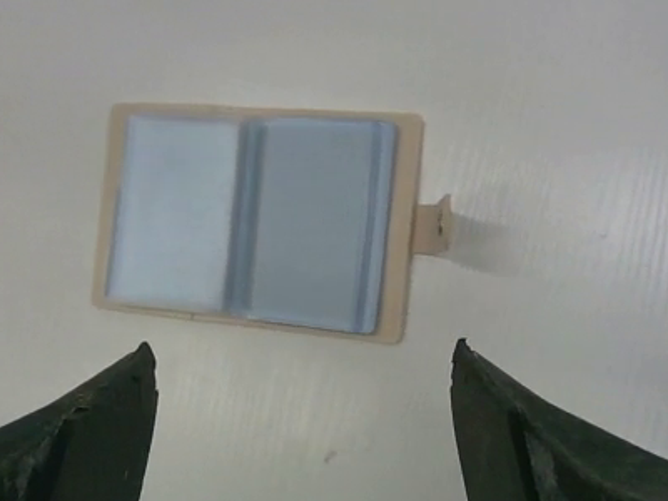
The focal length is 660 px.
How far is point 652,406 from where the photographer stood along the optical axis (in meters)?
0.269

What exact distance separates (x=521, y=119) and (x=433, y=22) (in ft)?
0.197

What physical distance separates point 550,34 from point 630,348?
13.8 centimetres

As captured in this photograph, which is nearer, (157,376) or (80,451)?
(80,451)

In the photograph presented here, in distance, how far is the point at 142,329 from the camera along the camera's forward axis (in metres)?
0.331

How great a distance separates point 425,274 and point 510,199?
4.9 cm

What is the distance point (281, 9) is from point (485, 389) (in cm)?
25.2

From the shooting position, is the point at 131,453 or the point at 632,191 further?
the point at 632,191

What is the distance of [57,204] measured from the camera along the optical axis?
1.135 ft

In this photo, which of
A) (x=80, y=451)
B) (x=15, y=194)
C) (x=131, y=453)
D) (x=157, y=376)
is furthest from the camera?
(x=15, y=194)

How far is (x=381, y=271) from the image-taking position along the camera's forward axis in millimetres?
298

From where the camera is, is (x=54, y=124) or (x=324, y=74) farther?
(x=54, y=124)

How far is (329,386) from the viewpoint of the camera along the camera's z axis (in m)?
0.304

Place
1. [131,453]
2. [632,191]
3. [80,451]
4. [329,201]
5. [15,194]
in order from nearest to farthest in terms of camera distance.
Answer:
1. [80,451]
2. [131,453]
3. [632,191]
4. [329,201]
5. [15,194]

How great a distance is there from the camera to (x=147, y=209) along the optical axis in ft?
1.078

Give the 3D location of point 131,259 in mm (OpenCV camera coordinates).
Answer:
(-102, 5, 330)

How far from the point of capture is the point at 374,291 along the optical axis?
0.975 feet

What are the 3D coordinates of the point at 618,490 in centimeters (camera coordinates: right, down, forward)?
(3.2, 2.7, 7.1)

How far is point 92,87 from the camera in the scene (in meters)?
0.344

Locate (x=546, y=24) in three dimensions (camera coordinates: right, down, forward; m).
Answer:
(0.092, -0.098, 0.288)

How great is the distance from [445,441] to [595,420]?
64 mm

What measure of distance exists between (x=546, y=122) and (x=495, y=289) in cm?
7.5

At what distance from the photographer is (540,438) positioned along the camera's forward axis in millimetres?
92
